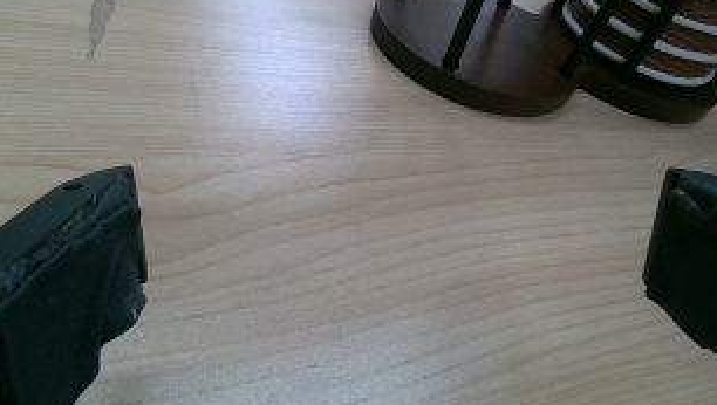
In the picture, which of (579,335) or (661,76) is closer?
(579,335)

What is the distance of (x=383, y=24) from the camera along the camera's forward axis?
0.230 metres

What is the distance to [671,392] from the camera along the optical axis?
148mm

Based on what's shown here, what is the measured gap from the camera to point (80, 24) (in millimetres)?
187

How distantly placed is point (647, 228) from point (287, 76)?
152 mm

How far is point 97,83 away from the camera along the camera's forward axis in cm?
16.8

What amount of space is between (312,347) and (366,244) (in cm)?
3.8

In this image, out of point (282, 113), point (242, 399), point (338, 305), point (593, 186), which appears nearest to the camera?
point (242, 399)

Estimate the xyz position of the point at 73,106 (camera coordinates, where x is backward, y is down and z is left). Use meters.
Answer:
(-0.157, -0.031, 0.091)

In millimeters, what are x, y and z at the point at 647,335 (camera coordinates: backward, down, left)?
(-160, 41, -88)

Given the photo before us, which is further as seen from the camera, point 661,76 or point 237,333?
point 661,76

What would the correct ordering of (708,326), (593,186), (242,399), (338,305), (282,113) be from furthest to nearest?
(593,186) → (282,113) → (338,305) → (242,399) → (708,326)

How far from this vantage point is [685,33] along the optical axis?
0.779 feet

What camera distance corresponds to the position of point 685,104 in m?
0.258

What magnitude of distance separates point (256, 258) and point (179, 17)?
12.6 centimetres

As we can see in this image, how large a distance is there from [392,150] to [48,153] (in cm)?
11.1

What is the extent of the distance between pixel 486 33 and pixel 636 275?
0.134 meters

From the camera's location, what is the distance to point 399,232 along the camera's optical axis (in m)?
0.160

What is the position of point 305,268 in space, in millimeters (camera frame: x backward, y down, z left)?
(-142, 18, 15)

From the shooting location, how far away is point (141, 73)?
0.177 meters

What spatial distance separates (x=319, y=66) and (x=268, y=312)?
0.118 m

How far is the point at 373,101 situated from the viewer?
205mm

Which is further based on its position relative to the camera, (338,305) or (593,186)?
(593,186)
